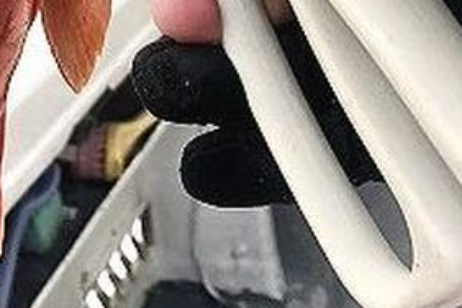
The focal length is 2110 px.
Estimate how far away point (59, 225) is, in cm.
115.3
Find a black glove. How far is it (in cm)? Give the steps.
Location: (238, 131)
Edges: (133, 76), (379, 177)
Size in the image = sqrt((379 - 133)^2 + (177 - 76)^2) = 266 px
Actual size ≈ 6.9 cm
Depth = focal length * actual size / size in the image = 2110 * 6.9 / 266 = 54.7 cm
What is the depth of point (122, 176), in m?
1.21
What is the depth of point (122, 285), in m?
1.23
